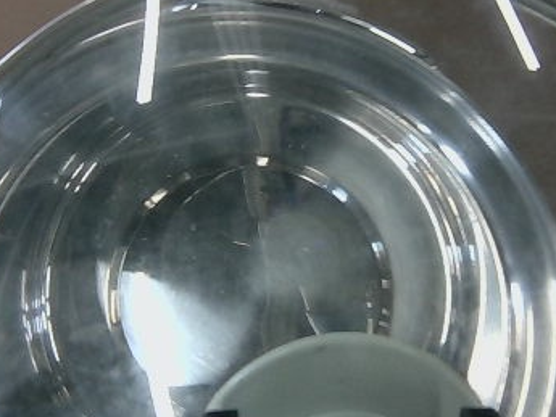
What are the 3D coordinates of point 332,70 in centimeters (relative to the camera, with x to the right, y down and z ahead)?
(1.7, -4.4, 23.3)

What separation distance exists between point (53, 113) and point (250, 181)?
93mm

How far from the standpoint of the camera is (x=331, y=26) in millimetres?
210

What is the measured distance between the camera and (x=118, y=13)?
19.6cm

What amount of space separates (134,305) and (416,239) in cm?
11.1

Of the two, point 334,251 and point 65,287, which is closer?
point 65,287

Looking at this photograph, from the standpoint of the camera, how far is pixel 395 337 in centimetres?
30.2

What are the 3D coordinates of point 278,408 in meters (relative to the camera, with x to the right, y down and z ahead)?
(0.000, 0.041, 0.157)

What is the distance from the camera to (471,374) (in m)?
0.286

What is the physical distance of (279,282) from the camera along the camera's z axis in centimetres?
29.6

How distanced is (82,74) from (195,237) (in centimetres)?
9.7

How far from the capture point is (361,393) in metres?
0.157

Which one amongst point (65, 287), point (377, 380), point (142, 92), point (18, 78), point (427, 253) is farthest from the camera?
point (427, 253)

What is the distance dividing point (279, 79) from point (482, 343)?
0.128 meters

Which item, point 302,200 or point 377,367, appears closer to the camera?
point 377,367

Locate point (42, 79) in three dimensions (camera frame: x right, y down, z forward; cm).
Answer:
(-6.4, -3.5, 20.2)

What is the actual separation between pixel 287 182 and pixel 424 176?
0.177ft

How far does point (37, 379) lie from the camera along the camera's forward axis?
0.252 meters

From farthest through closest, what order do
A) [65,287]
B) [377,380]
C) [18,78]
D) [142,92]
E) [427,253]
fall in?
[427,253] > [65,287] > [142,92] > [18,78] > [377,380]

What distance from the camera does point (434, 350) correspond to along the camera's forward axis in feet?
0.976

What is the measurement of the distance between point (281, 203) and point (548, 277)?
10.2cm

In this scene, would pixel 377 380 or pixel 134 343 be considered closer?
pixel 377 380

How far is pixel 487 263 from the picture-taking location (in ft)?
0.894
